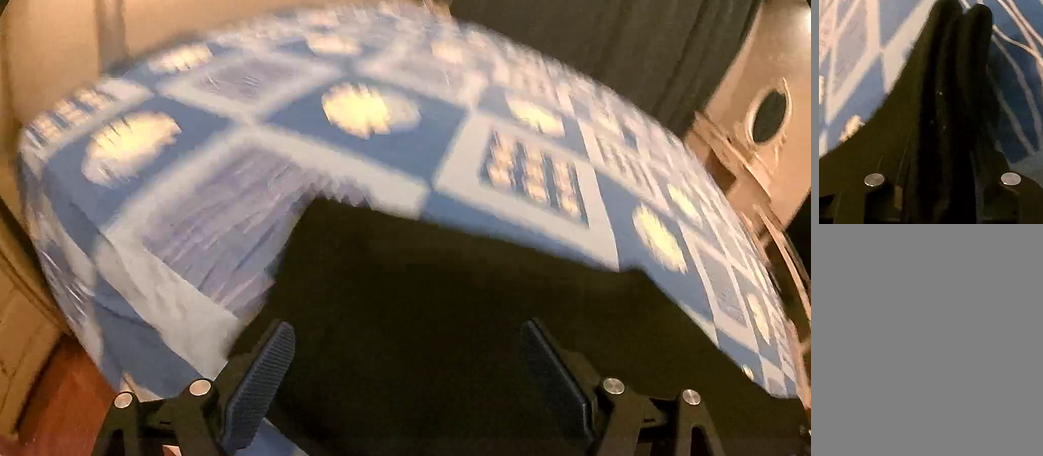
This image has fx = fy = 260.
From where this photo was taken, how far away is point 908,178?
9.1 centimetres.
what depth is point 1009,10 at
15.8 centimetres.
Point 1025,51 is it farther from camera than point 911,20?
No.
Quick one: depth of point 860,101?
34.3 centimetres.
